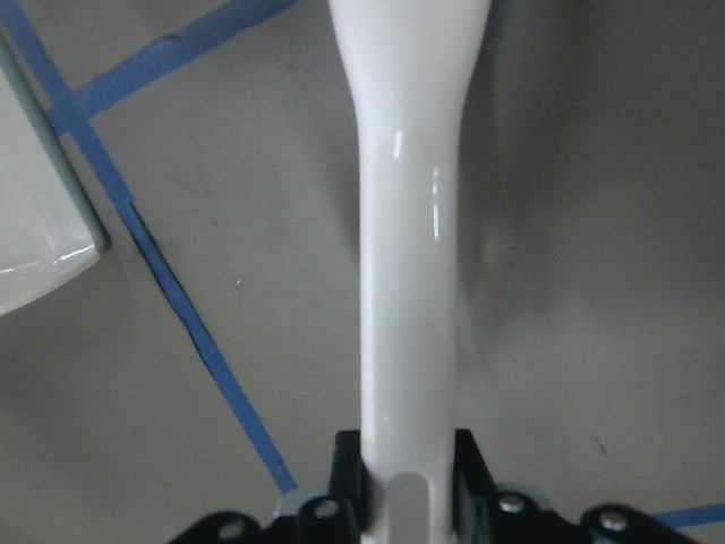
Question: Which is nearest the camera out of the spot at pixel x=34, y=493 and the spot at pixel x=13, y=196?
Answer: spot at pixel x=13, y=196

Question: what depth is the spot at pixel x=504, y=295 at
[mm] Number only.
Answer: 189

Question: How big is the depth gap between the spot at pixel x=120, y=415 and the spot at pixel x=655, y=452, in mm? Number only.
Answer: 46

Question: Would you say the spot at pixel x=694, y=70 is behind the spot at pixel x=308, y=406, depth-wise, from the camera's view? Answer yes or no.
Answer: no

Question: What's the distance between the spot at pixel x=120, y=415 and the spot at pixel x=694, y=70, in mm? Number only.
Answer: 266

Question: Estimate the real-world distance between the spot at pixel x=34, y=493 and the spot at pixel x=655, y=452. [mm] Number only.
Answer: 310

